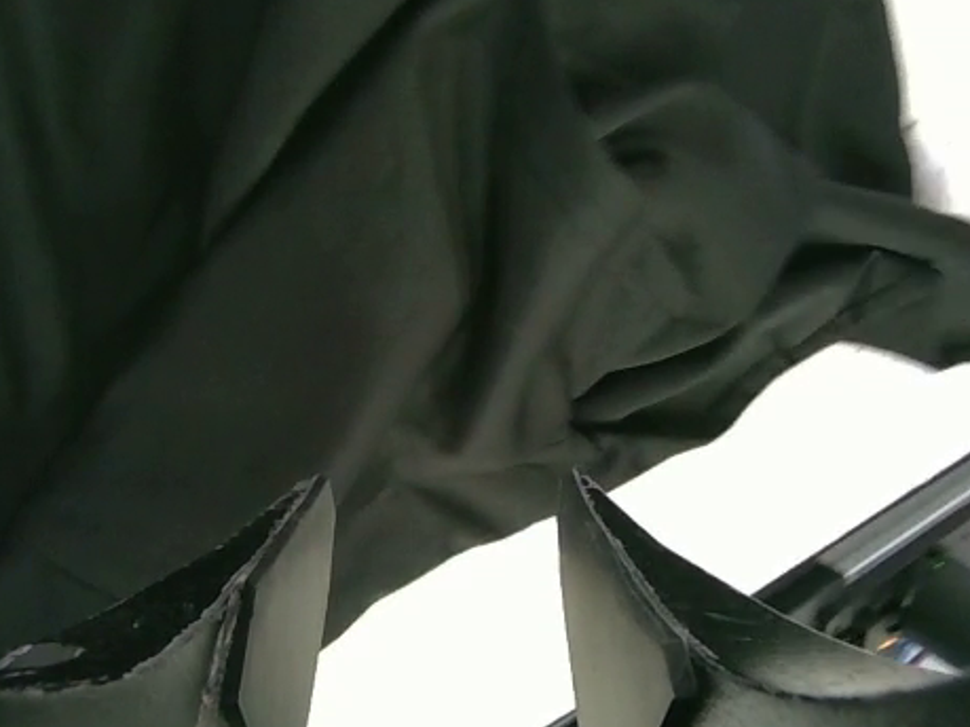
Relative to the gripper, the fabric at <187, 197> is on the left.
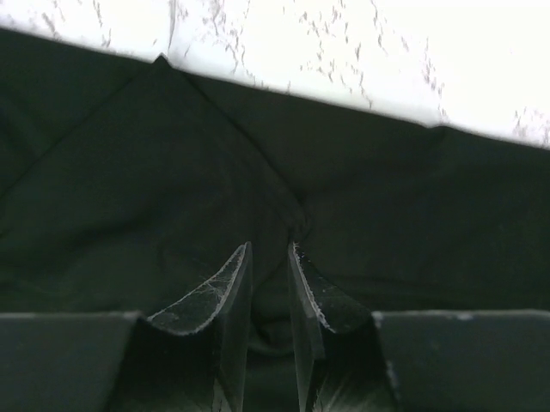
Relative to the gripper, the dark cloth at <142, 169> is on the left.
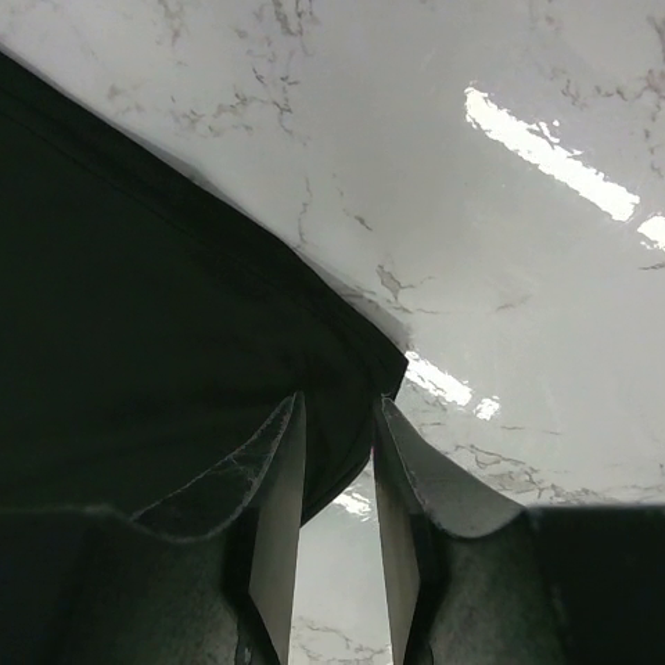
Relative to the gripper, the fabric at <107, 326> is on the left.
